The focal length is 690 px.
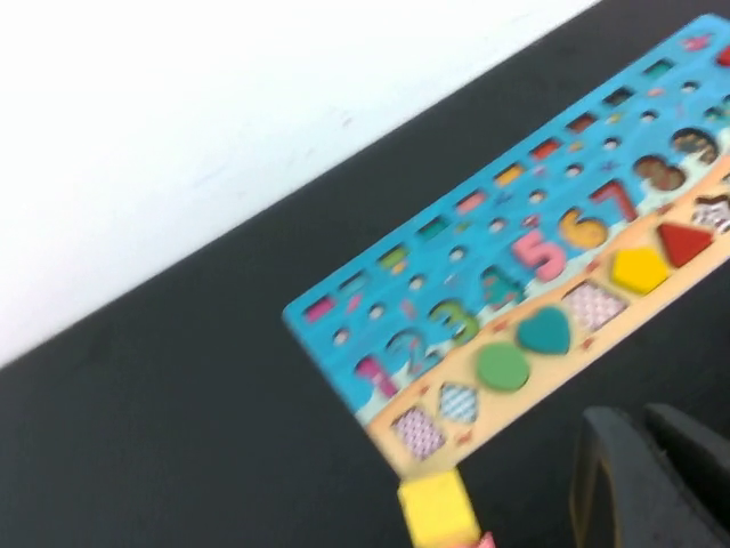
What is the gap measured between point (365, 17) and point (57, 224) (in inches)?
10.33

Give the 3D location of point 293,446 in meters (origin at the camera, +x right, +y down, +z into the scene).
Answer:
(-0.040, 0.102, 0.430)

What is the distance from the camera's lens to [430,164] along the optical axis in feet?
1.87

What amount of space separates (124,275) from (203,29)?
196mm

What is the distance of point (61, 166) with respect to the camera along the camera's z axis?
0.44 m

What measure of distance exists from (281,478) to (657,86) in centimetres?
44.6

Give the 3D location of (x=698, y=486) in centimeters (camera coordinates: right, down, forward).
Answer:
(4.3, 2.6, 8.8)

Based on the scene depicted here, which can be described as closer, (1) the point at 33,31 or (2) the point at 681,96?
(1) the point at 33,31

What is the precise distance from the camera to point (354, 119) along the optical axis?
0.57m

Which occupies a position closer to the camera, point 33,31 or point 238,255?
point 33,31

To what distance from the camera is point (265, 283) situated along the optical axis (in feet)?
1.69

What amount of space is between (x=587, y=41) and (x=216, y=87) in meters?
0.36

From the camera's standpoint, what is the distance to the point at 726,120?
1.818 feet

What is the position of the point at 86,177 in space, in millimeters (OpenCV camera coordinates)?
(-178, -69, 456)

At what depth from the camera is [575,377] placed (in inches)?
17.38

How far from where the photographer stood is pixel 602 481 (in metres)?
0.09

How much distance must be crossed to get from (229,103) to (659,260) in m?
0.32

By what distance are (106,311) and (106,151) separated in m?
0.13

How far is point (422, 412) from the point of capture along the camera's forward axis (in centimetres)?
44.0

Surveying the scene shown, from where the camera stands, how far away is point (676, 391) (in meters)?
0.43
